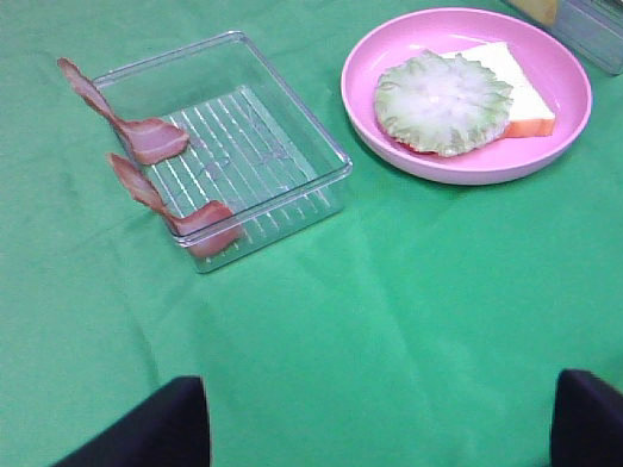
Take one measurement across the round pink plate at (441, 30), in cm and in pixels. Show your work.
Physical size ≈ 20.7 cm
Opposite edges: (342, 96), (591, 96)
Apparent size = 591 − 342 = 249 px
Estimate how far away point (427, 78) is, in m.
0.50
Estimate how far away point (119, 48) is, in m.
0.57
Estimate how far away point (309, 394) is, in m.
0.37
